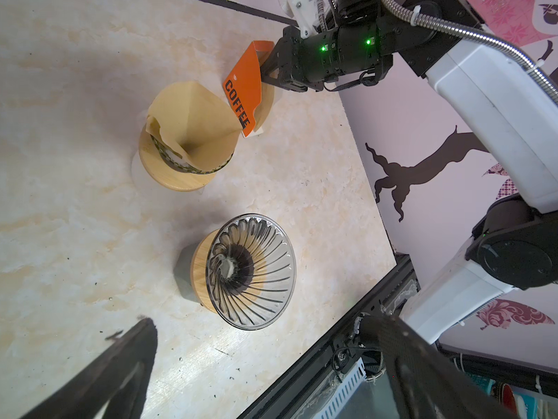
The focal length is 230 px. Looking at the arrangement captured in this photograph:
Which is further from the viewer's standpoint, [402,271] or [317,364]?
[402,271]

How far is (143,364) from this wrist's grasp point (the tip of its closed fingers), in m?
0.04

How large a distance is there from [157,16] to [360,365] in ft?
2.52

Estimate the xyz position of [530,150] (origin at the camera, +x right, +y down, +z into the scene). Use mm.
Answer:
(240, -53, 234)

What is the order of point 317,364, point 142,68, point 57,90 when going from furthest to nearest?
point 317,364, point 142,68, point 57,90

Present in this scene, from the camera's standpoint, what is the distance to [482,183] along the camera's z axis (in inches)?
23.02

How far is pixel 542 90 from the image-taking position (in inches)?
8.69

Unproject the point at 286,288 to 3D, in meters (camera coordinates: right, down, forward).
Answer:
(0.008, 0.085, 0.276)

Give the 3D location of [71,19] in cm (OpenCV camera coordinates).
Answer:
(-31.0, -26.4, 32.0)

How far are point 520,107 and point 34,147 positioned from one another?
1.751 ft

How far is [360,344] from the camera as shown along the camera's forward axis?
52.7 centimetres

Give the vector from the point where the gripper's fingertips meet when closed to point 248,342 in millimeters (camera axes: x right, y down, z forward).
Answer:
(-47, 160, 303)

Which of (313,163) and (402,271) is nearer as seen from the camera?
(313,163)

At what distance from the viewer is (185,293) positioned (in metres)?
0.35

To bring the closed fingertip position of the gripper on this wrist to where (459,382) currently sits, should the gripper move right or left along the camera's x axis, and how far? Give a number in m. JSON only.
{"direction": "right", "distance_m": 0.053}

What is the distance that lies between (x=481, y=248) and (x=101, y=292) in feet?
1.52

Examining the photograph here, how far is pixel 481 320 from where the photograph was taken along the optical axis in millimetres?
666

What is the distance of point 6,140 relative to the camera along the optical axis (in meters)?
0.26

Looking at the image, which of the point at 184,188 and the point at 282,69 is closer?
the point at 184,188

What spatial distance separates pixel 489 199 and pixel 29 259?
856 mm

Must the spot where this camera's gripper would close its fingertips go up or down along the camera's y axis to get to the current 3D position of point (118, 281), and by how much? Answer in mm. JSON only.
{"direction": "down", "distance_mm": 42}

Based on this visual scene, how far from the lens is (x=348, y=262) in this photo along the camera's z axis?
0.59m

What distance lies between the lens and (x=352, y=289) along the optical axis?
580mm

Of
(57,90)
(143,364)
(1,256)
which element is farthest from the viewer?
(57,90)

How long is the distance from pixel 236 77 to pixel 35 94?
0.960 feet

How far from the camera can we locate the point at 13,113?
10.51 inches

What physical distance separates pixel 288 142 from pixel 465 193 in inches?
18.35
